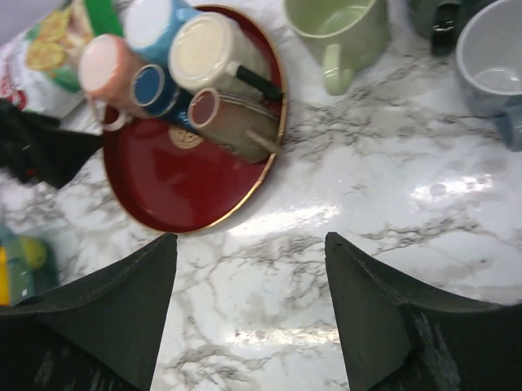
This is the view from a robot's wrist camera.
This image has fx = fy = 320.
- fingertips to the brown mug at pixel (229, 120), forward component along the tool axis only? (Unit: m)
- About 0.175 m
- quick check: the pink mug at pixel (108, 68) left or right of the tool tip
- Left
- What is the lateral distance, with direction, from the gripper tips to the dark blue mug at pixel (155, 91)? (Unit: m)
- Left by 0.113 m
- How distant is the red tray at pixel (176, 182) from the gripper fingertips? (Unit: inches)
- About 12.3 in
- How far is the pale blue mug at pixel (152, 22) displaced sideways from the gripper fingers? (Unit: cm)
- Left by 11.5 cm
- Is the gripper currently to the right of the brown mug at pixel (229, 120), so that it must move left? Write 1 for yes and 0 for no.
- 1
